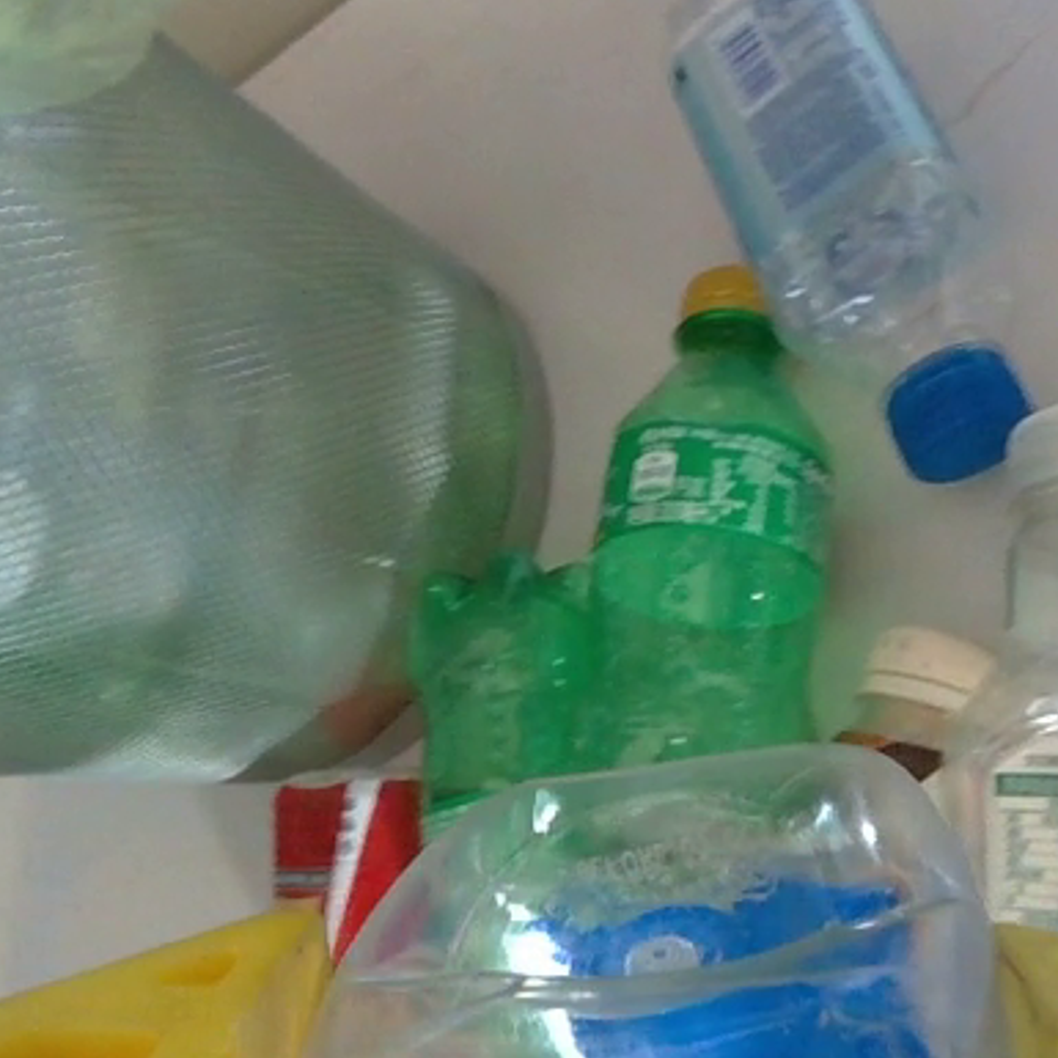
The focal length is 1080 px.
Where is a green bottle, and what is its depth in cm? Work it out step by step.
Location: (713, 550)
Edge pixels: (602, 513), (827, 525)
Apparent span = √((827 - 602)² + (525 - 513)²) = 225 px
True span ≈ 5.6 cm
Depth = focal length · true span / apparent span = 1080 · 5.6 / 225 = 26.9 cm
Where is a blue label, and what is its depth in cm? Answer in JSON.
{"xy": [658, 1034], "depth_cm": 7.9}
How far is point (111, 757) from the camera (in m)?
0.315
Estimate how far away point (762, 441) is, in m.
0.264
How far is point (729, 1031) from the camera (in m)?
0.079
